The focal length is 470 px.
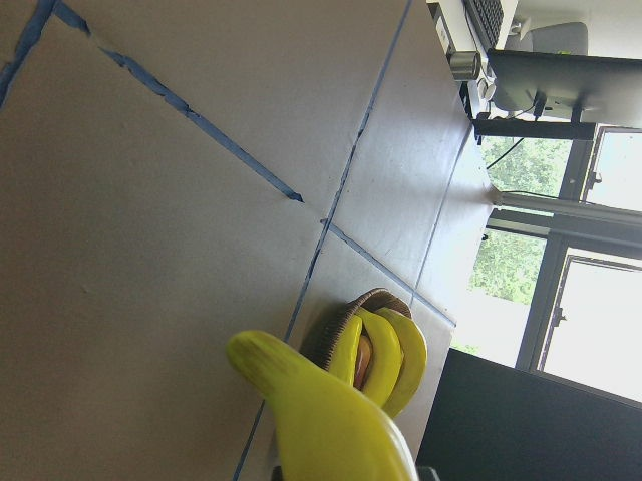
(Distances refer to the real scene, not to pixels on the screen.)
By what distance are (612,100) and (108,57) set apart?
3.384 feet

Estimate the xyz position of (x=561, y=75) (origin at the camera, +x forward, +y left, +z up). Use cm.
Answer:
(94.6, -48.7, 34.1)

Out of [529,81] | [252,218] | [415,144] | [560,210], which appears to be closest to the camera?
[252,218]

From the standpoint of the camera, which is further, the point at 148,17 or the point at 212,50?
the point at 212,50

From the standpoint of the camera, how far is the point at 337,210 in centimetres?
62.9

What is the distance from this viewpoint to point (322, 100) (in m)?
0.550

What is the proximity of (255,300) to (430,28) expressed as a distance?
1.796 ft

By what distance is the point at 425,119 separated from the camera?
82.1 centimetres

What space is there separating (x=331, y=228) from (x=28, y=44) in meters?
0.406

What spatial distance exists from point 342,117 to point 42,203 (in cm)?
38.0

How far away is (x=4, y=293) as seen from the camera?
300 mm

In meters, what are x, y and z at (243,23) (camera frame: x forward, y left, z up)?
(0.424, 0.071, 0.200)

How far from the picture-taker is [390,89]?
69.0 centimetres

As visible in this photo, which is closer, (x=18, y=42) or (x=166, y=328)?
(x=18, y=42)

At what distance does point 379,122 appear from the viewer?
2.232 feet

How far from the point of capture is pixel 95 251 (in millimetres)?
347

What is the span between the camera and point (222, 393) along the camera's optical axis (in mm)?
502

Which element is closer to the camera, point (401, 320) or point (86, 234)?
point (86, 234)

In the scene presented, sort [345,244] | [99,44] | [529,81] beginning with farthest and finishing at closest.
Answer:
[529,81] → [345,244] → [99,44]

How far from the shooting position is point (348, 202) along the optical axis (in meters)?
0.650

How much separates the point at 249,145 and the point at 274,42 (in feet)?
0.346

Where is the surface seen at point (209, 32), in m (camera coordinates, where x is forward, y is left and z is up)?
(0.395, 0.095, 0.179)

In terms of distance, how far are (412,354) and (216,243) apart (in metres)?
0.378
